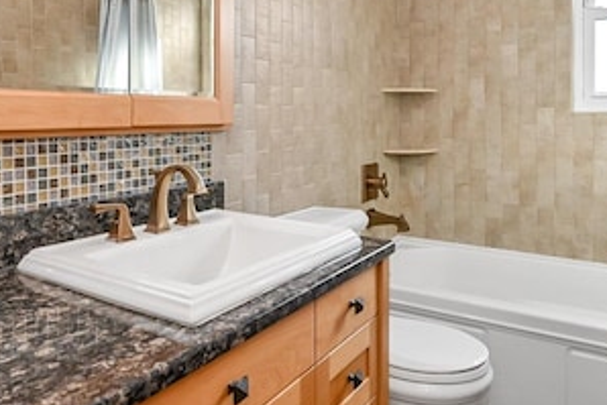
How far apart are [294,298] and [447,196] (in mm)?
2160

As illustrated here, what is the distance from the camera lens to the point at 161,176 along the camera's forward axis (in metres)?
1.39

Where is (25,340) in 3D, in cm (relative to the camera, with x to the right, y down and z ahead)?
(-41, 20, 84)

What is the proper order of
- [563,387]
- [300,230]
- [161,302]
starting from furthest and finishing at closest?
[563,387]
[300,230]
[161,302]

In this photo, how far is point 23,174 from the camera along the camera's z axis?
119cm

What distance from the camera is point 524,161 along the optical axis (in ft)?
9.28

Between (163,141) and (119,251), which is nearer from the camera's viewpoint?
(119,251)

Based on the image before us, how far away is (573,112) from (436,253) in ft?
3.19

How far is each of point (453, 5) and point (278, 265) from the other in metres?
2.28

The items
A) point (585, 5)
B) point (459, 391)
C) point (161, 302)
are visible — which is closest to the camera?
point (161, 302)

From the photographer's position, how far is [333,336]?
4.21ft

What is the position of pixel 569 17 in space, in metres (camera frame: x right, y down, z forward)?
(1.29, -0.91, 2.62)

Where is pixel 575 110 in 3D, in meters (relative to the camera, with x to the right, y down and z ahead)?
(1.31, -0.46, 2.68)

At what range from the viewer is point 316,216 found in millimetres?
2088

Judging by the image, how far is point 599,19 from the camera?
2625 millimetres

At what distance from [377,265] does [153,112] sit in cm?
71

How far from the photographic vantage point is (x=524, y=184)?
2.84m

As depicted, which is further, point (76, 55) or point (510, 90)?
point (510, 90)

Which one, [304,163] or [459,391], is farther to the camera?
[304,163]

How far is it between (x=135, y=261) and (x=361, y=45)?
1781mm

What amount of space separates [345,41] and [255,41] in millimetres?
759

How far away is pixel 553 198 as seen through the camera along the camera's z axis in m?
2.78

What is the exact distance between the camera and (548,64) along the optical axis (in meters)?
2.69
